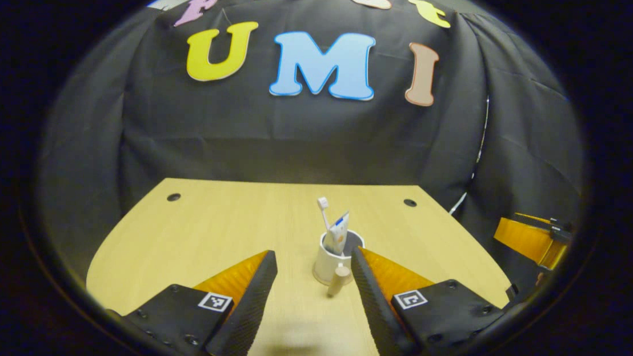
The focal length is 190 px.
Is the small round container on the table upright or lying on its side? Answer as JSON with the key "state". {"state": "upright"}
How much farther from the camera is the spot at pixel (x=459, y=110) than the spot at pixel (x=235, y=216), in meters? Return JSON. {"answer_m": 0.080}
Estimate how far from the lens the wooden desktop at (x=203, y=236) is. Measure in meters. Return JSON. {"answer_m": 0.413}
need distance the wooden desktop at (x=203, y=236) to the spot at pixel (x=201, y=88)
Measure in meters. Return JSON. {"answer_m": 0.590}
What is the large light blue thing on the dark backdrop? It is a cut-out letter M.
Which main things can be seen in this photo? In view are a pale wooden table, a white cup holding a toothbrush and a tube-like item, a small tan object by the cup, a black gripper with orange parts, and colourful letters on a dark cloth backdrop.
